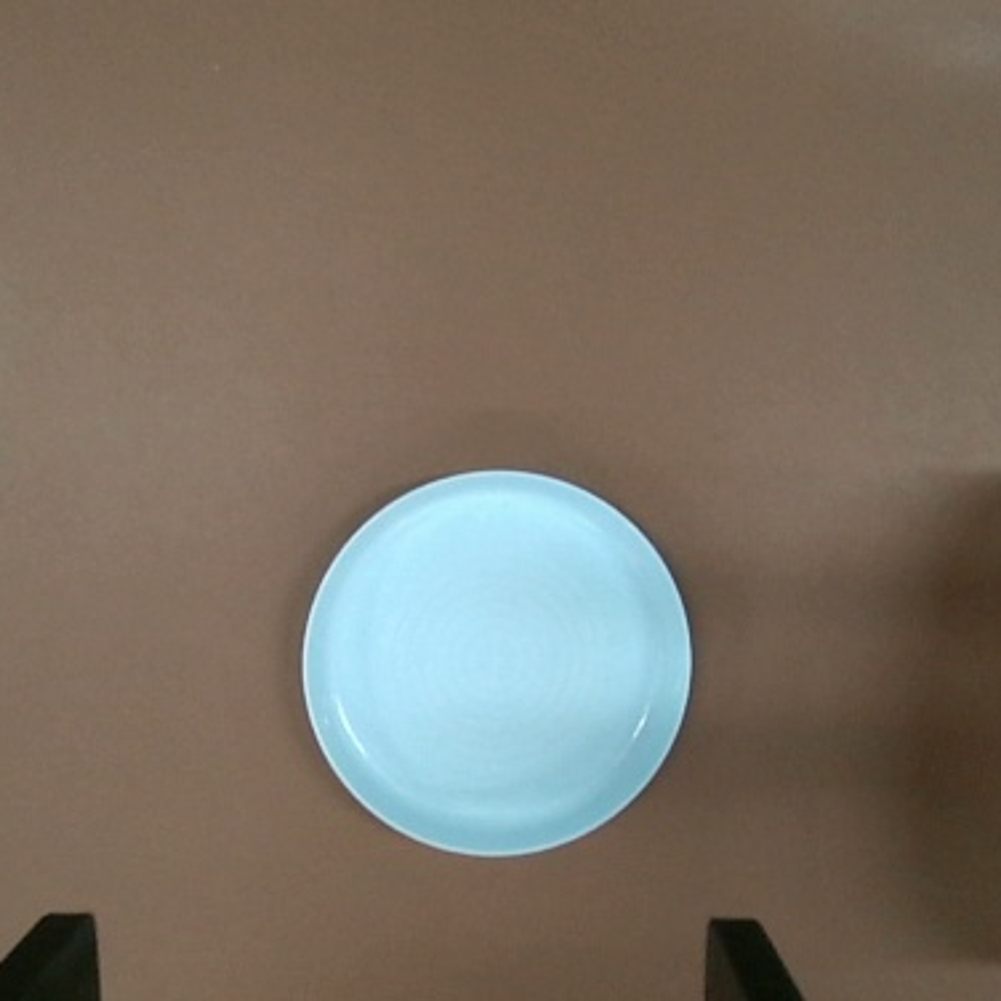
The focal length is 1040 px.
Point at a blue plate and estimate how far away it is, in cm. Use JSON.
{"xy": [501, 664], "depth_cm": 50.8}
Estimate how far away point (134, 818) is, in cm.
50.9
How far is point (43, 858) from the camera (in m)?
0.508
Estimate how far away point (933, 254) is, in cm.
50.9
